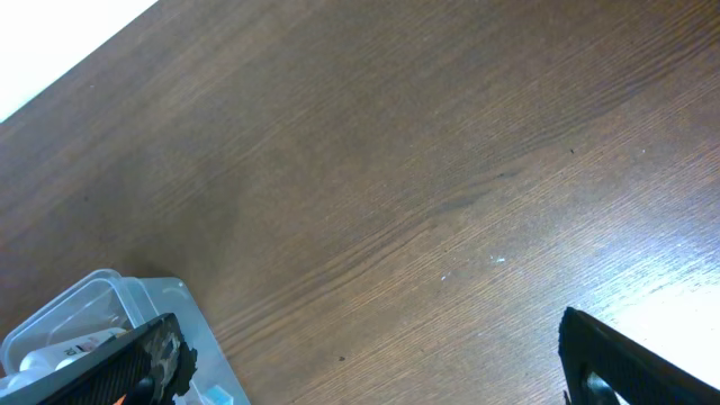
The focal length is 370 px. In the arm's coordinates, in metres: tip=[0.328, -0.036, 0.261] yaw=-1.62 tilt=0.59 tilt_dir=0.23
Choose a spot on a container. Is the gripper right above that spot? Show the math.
Container: at (110, 299)
Where the gripper would land: (407, 274)
Gap right in the image ≈ -0.261 m
Gap up in the image ≈ -0.023 m
Image right, in the arm's axes = (cos(yaw), sin(yaw)) = (cos(-1.62), sin(-1.62)) = (-0.049, -0.999)
Image up, in the arm's axes = (-sin(yaw), cos(yaw)) = (0.999, -0.049)
Move = gap right · image right + gap up · image up = -0.261 · (-0.049, -0.999) + (-0.023) · (0.999, -0.049) = (-0.010, 0.262) m
New position = tip + move = (0.328, -0.036) + (-0.010, 0.262) = (0.318, 0.226) m
Length of the move = √((-0.010)² + 0.262²) = 0.262 m
Lined up (within 0.02 m)? 0.262 ≥ 0.02, so no
